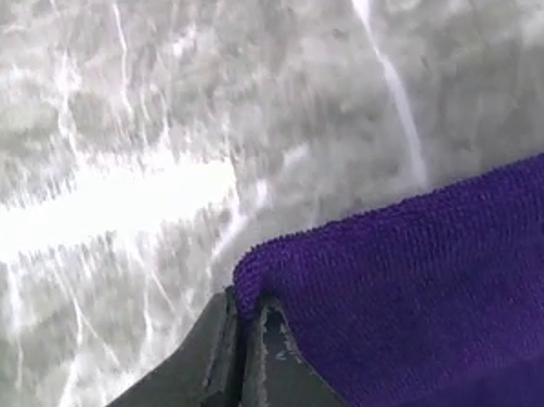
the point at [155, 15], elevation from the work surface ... 0 cm
